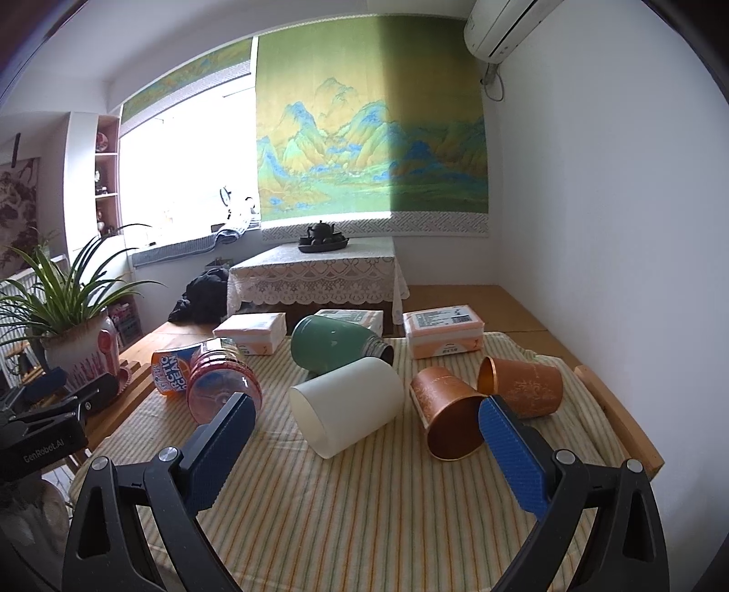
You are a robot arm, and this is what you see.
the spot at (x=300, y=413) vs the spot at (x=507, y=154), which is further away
spot at (x=507, y=154)
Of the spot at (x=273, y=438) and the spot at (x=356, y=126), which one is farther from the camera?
spot at (x=356, y=126)
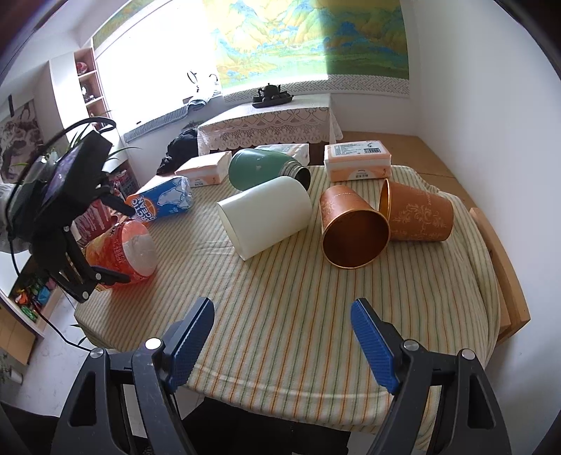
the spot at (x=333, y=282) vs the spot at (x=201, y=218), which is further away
spot at (x=201, y=218)
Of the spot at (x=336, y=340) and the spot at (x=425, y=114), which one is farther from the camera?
spot at (x=425, y=114)
